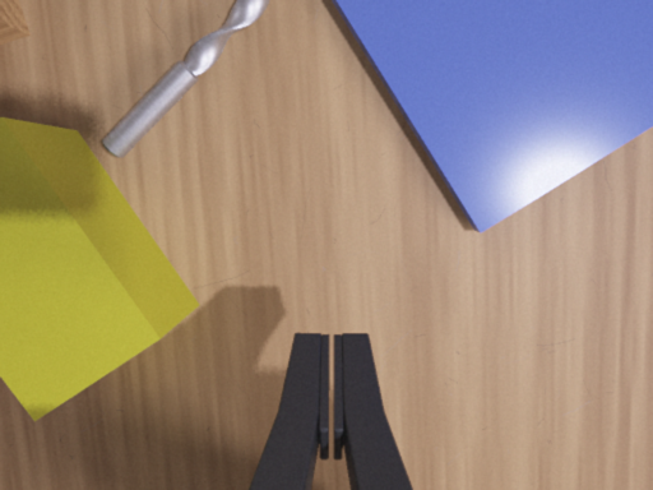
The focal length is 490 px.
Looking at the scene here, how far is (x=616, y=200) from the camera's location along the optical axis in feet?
0.525

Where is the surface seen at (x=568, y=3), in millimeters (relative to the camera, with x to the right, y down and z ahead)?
(72, -72, 145)

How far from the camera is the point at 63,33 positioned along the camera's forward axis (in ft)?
0.526

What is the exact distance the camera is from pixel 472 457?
17.4 centimetres

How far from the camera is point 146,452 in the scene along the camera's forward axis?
0.588ft

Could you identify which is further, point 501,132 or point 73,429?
point 73,429

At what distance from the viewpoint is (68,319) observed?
135mm

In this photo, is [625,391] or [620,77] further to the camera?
[625,391]

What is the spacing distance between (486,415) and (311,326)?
0.069m

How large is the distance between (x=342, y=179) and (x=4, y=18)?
0.115m

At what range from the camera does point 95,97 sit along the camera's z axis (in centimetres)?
16.3

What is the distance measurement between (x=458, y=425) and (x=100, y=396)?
12.9 centimetres

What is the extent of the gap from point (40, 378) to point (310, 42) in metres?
0.129

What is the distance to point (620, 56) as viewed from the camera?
14.7 centimetres

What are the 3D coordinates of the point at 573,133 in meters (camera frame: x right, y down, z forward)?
(0.076, -0.034, 0.150)

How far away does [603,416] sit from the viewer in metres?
0.170

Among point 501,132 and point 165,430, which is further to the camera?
point 165,430
